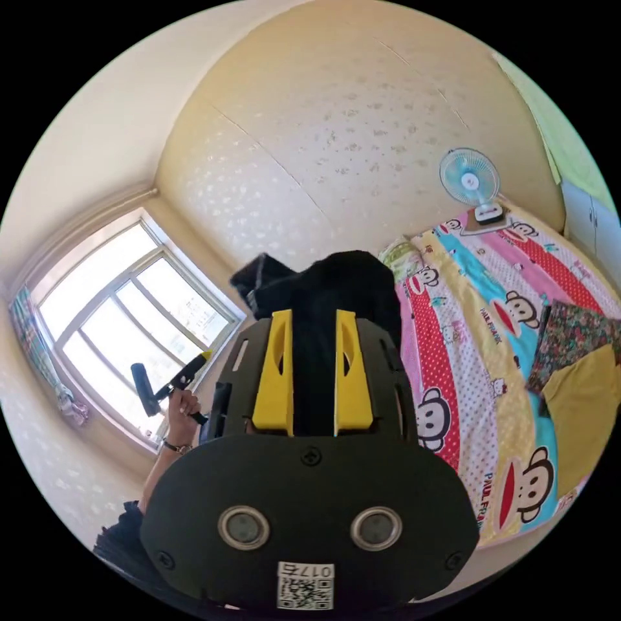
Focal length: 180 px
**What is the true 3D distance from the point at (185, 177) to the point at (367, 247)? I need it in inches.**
Best guess: 86.0 in.

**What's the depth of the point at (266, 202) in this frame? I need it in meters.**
1.444 m.

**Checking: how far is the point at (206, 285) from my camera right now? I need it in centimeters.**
208.5 cm.

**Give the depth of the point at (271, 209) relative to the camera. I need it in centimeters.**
148.8 cm, roughly.

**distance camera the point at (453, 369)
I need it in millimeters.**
About 496 mm from the camera.

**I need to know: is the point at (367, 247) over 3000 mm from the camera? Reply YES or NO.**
NO.

